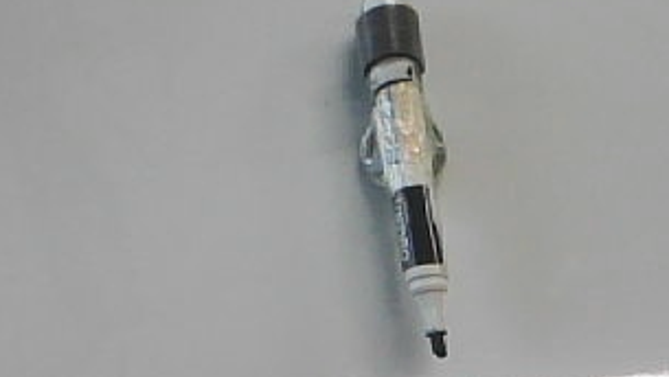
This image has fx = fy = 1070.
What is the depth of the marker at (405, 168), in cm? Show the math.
Actual span ≈ 2.7 cm
Opposite edges: (367, 170), (440, 167)
Span in pixels = √((440 − 367)² + (170 − 167)²) = 73 px
Distance = focal length × actual span / span in pixels = 1070 × 2.7 / 73 = 39.6 cm
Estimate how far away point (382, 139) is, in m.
0.374
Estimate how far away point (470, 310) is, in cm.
38.1
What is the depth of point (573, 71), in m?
0.400
